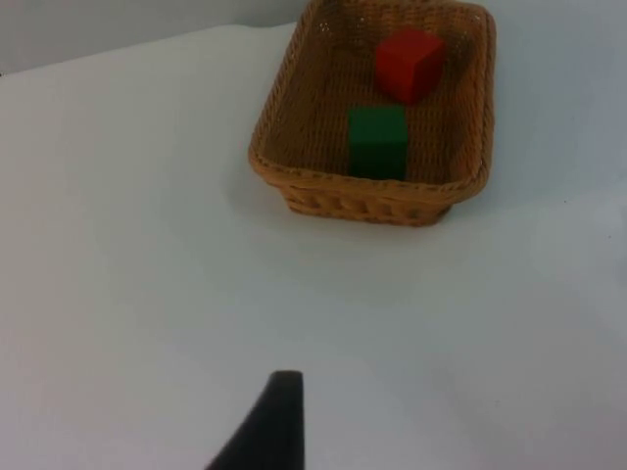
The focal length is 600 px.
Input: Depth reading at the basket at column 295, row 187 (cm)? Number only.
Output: 47.6
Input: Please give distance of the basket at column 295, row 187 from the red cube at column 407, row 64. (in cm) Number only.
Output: 19.1
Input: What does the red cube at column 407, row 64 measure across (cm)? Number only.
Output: 7.0
